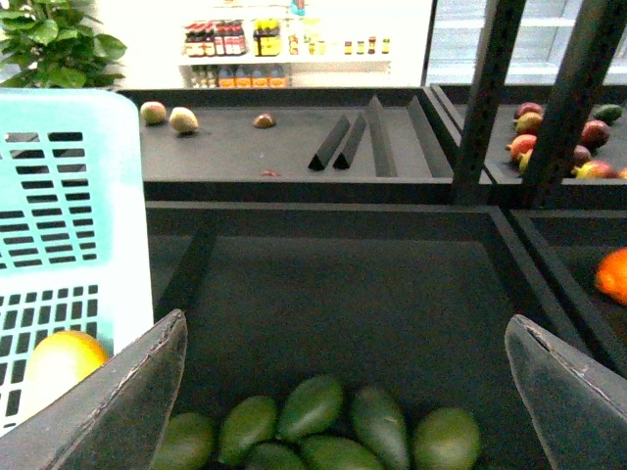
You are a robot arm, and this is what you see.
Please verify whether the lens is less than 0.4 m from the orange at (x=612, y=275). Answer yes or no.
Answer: No
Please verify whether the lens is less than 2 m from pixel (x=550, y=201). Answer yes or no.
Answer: Yes
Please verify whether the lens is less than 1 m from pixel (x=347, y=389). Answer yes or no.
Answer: Yes
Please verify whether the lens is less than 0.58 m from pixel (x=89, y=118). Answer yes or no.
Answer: Yes
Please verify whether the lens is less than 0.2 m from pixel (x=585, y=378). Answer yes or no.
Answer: Yes
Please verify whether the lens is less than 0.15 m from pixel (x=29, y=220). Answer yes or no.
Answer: No
